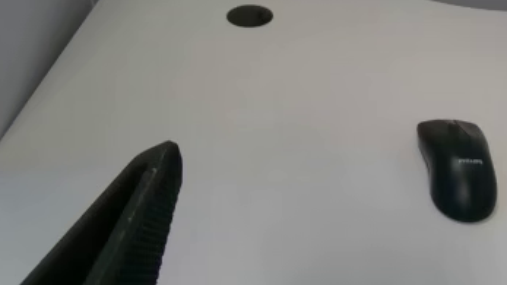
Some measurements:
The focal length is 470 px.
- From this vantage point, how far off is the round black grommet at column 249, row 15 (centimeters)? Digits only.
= 60.3
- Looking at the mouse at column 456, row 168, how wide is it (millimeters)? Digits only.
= 51
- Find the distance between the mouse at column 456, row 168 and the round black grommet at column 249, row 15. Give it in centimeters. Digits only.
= 35.8
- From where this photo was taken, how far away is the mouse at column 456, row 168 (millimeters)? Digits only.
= 385
